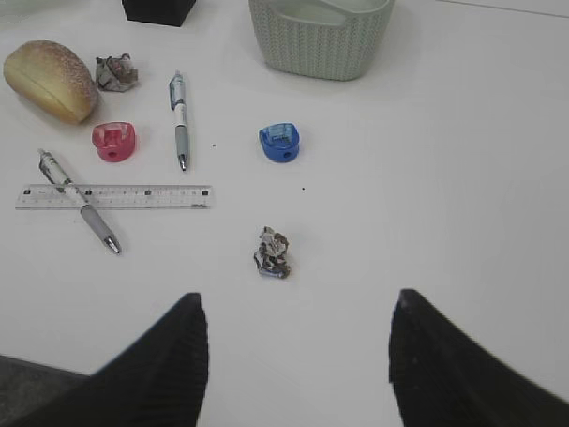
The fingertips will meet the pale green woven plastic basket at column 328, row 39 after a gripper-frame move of 4.0 cm right, 3.4 cm up and 40.2 cm forward.
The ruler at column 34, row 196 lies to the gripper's left.
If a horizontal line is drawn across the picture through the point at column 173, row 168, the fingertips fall below it.
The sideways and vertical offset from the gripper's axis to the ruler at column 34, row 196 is 22.8 cm left and 8.8 cm down.
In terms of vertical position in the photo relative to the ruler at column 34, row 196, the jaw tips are further down.
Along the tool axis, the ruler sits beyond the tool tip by 28.5 cm.
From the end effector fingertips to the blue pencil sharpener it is 33.4 cm.
